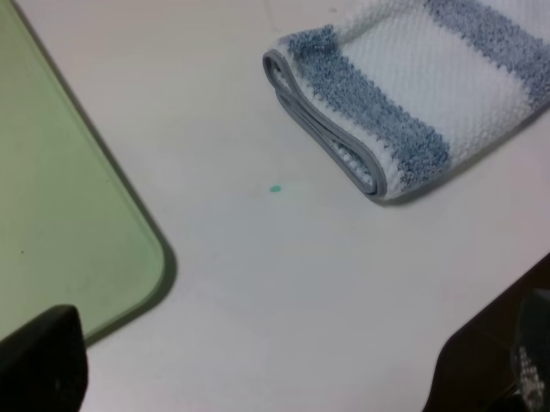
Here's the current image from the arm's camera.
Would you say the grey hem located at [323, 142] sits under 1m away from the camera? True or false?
True
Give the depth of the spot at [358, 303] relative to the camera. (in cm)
36.4cm from the camera.
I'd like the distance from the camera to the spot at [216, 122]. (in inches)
The depth is 17.7in.
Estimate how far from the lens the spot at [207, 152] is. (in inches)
It's about 17.0in away.
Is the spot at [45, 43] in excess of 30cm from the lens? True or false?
True
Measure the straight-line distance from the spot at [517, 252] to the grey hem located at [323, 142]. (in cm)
That's roughly 16.7cm.
